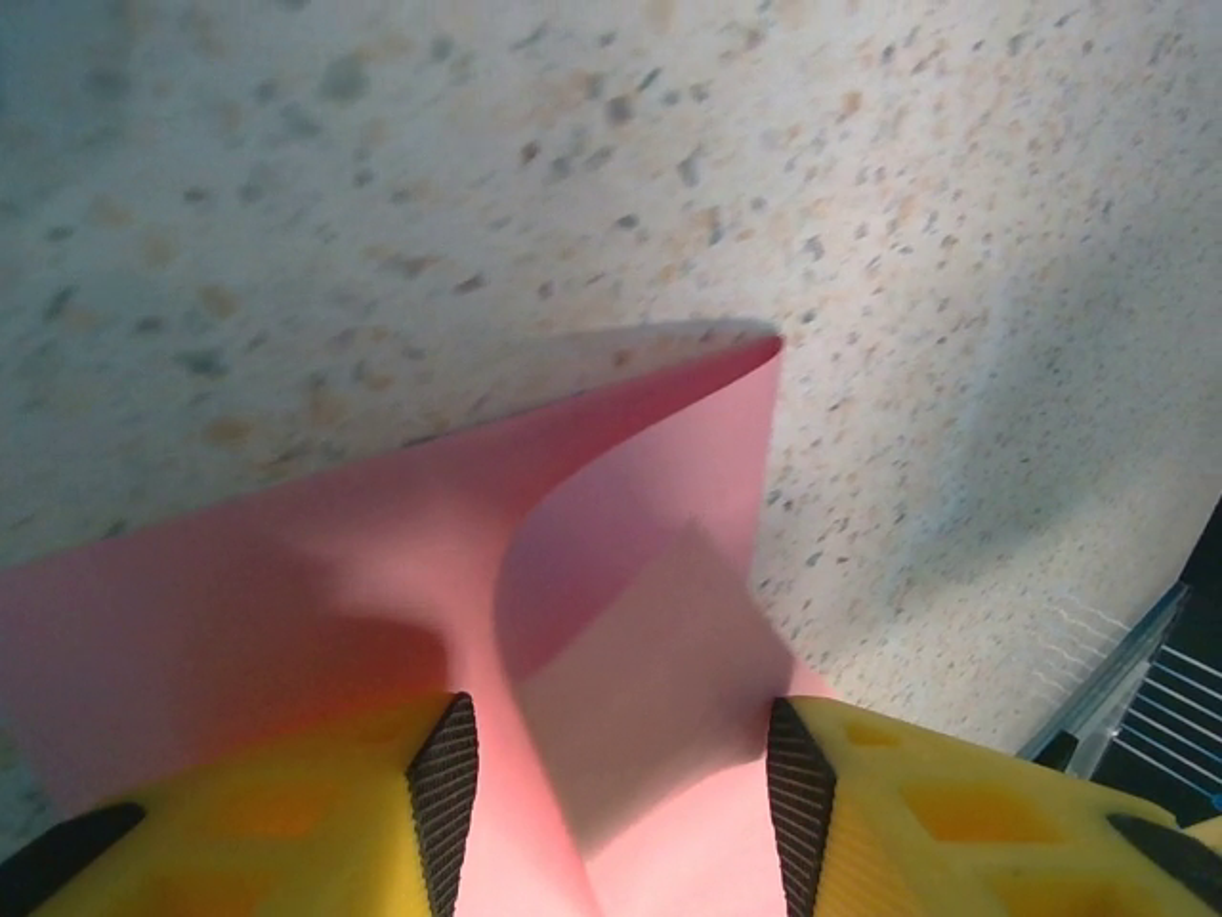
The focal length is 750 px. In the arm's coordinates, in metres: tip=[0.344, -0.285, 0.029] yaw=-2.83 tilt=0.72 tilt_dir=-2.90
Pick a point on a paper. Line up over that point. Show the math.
Paper: at (451, 562)
Where the gripper would land: (541, 656)
Gap right in the image ≈ -0.012 m
Gap up in the image ≈ 0.022 m
Image right, in the arm's axes = (cos(yaw), sin(yaw)) = (cos(-2.83), sin(-2.83)) = (-0.952, -0.307)
Image up, in the arm's axes = (-sin(yaw), cos(yaw)) = (0.307, -0.952)
Move = gap right × image right + gap up × image up = -0.012 × (-0.952, -0.307) + 0.022 × (0.307, -0.952) = (0.018, -0.017) m
Goal = tip + move = (0.344, -0.285) + (0.018, -0.017) = (0.362, -0.302) m
Distance to move = √(0.018² + (-0.017)²) = 0.025 m
Lined up already (within 0.02 m)? 0.025 ≥ 0.02, so no
